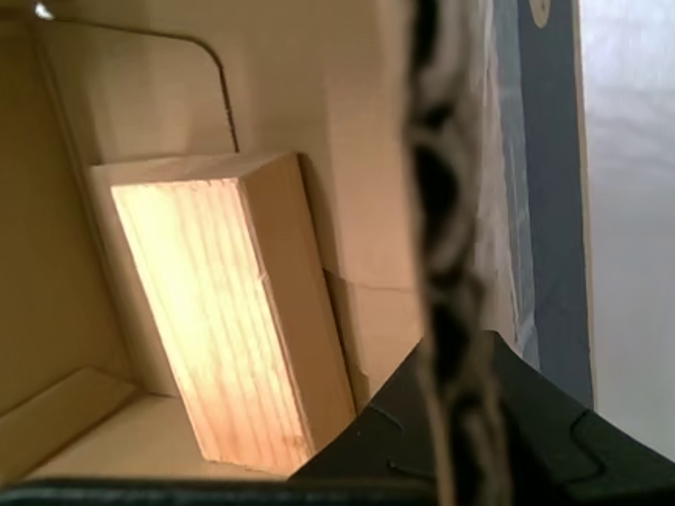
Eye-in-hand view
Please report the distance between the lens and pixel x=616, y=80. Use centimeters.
Around 23 centimeters.
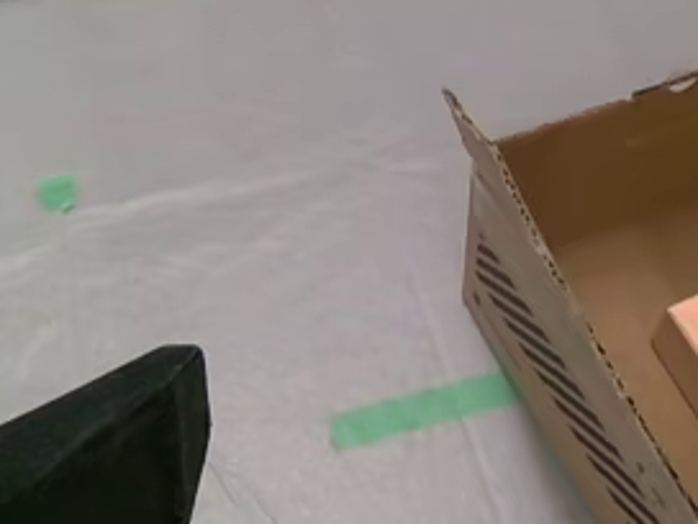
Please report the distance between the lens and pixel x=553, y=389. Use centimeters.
Around 43 centimeters.
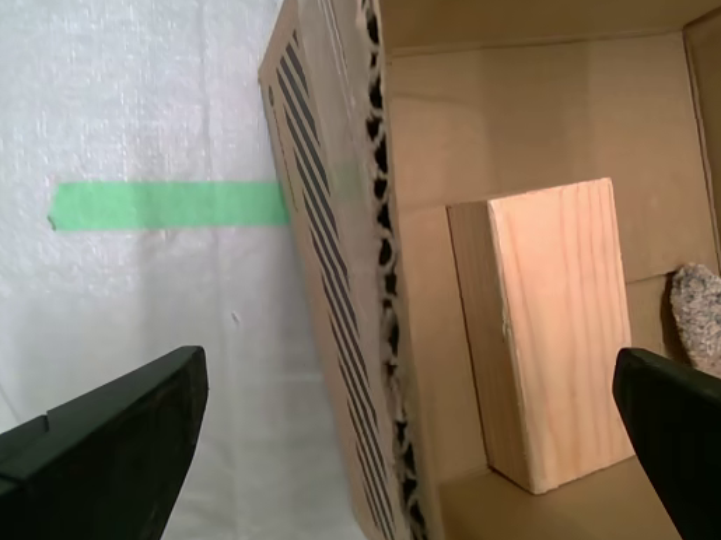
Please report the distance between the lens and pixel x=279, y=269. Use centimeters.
Around 23 centimeters.
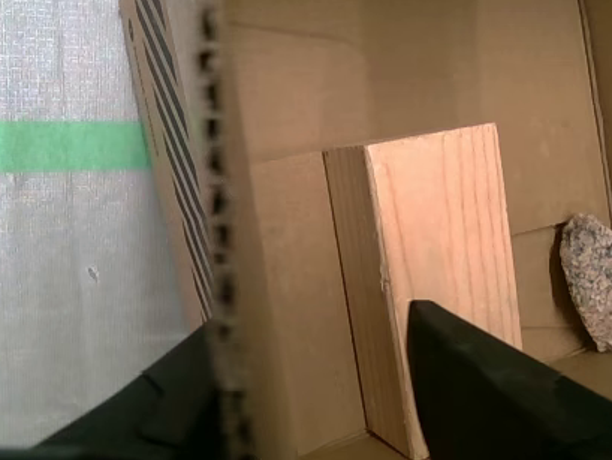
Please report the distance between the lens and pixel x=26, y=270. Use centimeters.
Around 21 centimeters.
